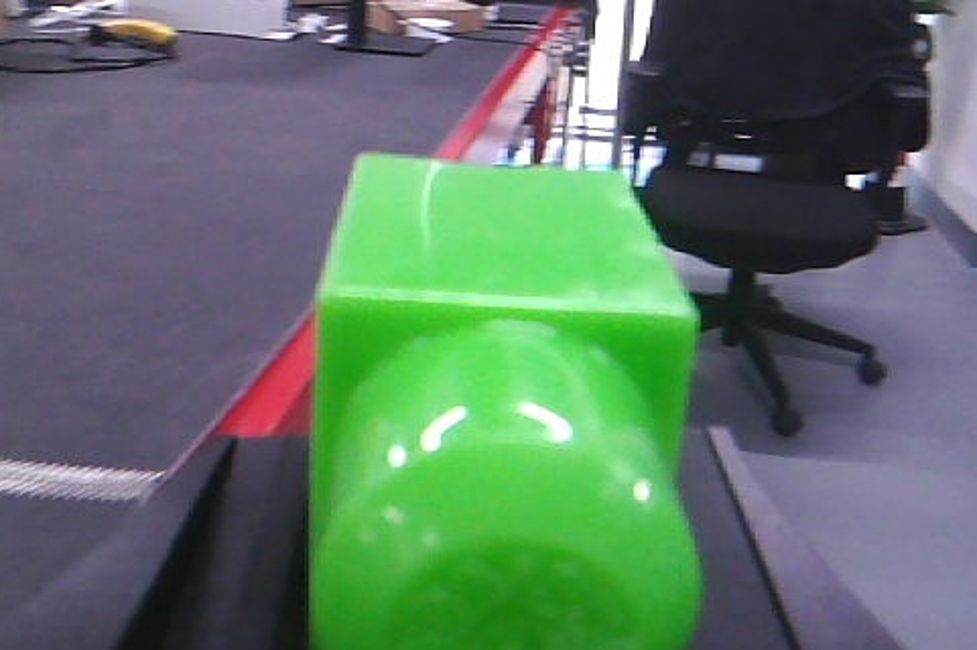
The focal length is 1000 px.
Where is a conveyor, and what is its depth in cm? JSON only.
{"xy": [29, 214], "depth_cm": 100.5}
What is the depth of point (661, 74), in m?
2.404
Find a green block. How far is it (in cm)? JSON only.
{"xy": [506, 441], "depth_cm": 7.7}
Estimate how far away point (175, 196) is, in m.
1.069
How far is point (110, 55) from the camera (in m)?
1.737
